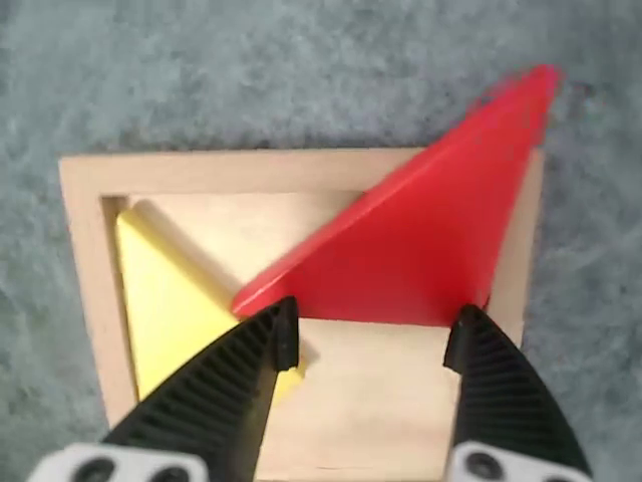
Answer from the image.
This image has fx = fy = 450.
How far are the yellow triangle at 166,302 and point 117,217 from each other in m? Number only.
0.027
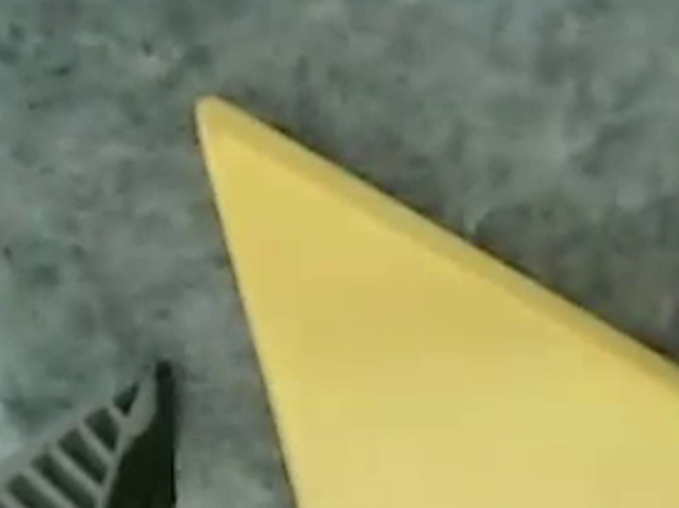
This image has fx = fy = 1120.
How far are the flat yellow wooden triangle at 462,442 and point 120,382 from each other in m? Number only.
0.038
